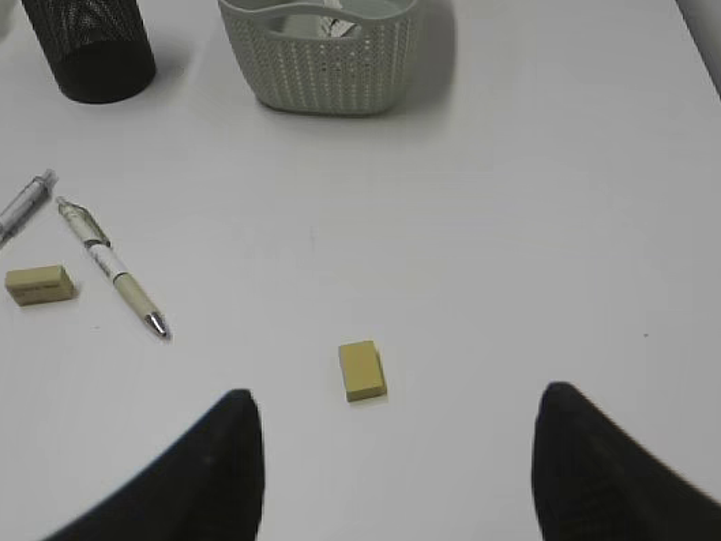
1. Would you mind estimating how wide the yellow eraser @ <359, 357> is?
2.1 centimeters
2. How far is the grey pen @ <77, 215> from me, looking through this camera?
44.8 centimeters
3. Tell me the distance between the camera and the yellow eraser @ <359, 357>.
38.0 centimeters
